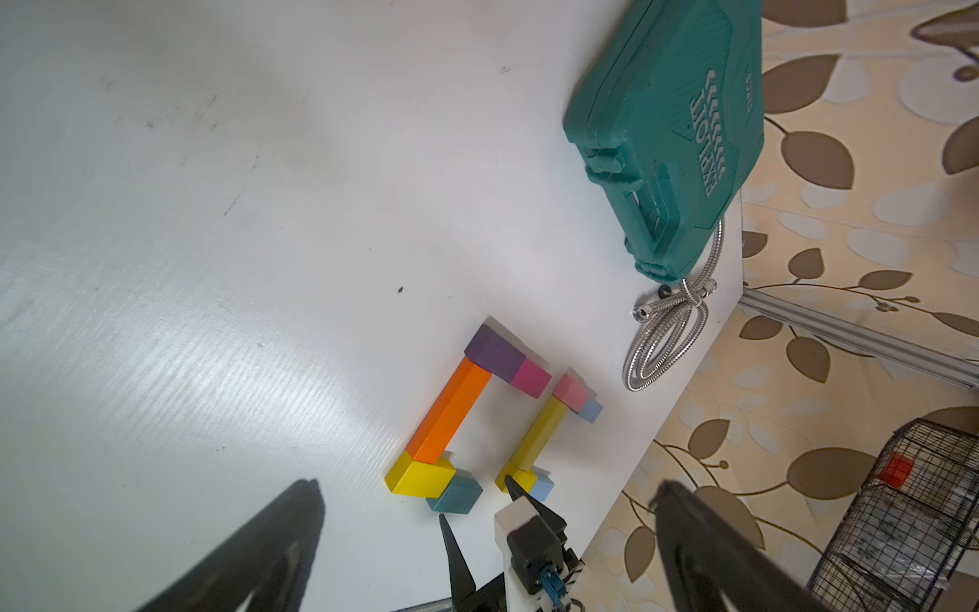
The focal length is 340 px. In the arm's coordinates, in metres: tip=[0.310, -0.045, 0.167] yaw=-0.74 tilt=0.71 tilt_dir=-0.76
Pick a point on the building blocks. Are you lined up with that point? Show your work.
Building blocks: pixel (451, 419)
Going straight down, the gripper lands at: (318, 300)
Error right in the image: about 0.074 m
Error up in the image: about -0.125 m
Image right, in the arm's axes = (cos(yaw), sin(yaw)) = (cos(-0.74), sin(-0.74)) = (0.738, -0.674)
Image up, in the arm's axes = (-sin(yaw), cos(yaw)) = (0.674, 0.738)
Move = error right * image right + error up * image up = 0.074 * (0.738, -0.674) + (-0.125) * (0.674, 0.738) = (-0.030, -0.142) m
Goal = tip + move = (0.310, -0.045) + (-0.030, -0.142) = (0.280, -0.187) m
Distance to move = sqrt((-0.030)^2 + (-0.142)^2) = 0.145 m
Lined up (within 0.02 m)? 0.145 >= 0.02, so no
